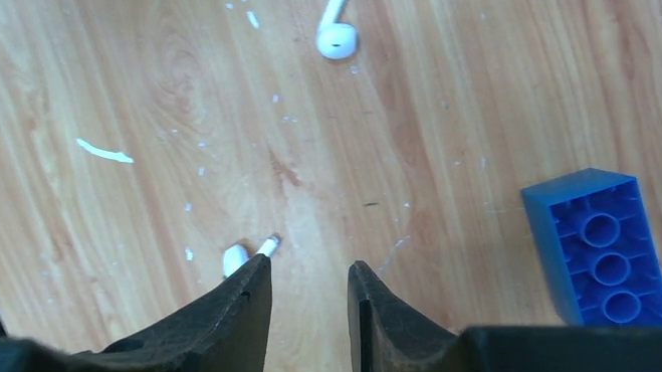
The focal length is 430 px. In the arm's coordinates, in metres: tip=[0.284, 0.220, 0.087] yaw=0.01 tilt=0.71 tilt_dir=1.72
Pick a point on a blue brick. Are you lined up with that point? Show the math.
Blue brick: pixel (585, 211)
Spot straight below the gripper: (331, 225)
Gap right in the image ≈ 0.101 m
Gap up in the image ≈ 0.016 m
Image right, in the arm's axes = (cos(yaw), sin(yaw)) = (cos(0.01), sin(0.01)) = (1.000, 0.010)
Image up, in the arm's axes = (-sin(yaw), cos(yaw)) = (-0.010, 1.000)
Move = gap right * image right + gap up * image up = 0.101 * (1.000, 0.010) + 0.016 * (-0.010, 1.000) = (0.101, 0.017) m
Target = tip + move = (0.284, 0.220) + (0.101, 0.017) = (0.385, 0.237) m
Distance to move = sqrt(0.101^2 + 0.017^2) = 0.102 m
Lined up (within 0.02 m)? 0.102 >= 0.02, so no
